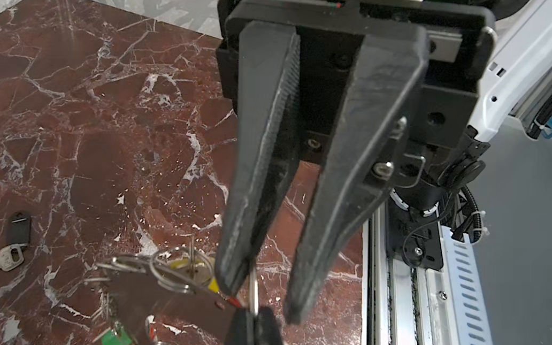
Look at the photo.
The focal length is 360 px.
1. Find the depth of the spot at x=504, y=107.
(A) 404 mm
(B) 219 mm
A
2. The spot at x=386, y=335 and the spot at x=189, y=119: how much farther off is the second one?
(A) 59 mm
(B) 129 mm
B
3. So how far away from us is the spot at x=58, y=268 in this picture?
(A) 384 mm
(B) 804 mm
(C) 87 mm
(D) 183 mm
A
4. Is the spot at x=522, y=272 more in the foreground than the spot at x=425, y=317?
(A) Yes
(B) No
B
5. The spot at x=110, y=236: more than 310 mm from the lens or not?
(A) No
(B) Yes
B
